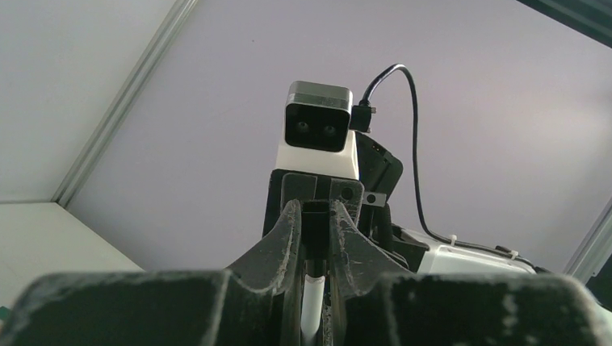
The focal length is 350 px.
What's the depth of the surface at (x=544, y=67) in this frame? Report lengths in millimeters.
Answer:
703
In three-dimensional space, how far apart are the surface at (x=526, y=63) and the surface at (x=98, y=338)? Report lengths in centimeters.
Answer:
87.0
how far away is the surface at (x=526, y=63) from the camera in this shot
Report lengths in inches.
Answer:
27.9
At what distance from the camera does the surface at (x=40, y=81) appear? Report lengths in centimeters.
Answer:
64.9
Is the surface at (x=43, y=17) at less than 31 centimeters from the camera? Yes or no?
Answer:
no
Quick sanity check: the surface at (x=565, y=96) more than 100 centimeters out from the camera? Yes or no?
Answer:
no
